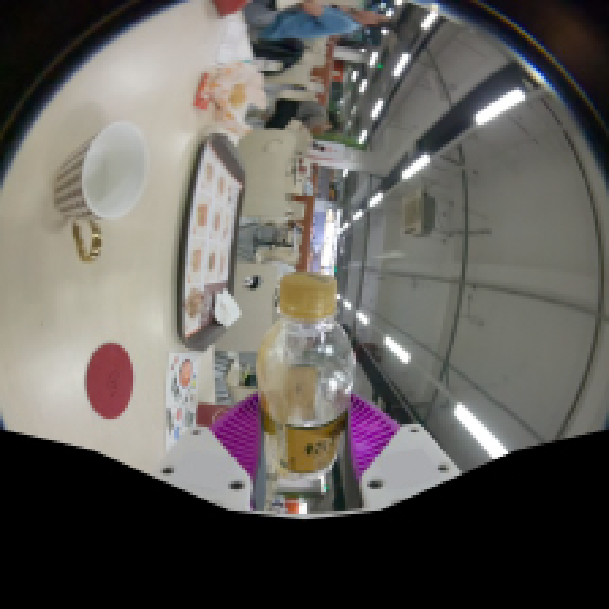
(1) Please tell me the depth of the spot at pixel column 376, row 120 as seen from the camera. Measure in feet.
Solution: It's about 15.4 feet away.
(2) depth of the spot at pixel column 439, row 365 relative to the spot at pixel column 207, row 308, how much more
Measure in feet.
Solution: The spot at pixel column 439, row 365 is 10.1 feet farther back.
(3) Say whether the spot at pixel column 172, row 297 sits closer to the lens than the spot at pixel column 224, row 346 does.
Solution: yes
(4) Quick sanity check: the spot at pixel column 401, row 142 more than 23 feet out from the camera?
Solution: no
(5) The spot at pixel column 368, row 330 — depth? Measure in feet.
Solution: I'd say 22.3 feet.
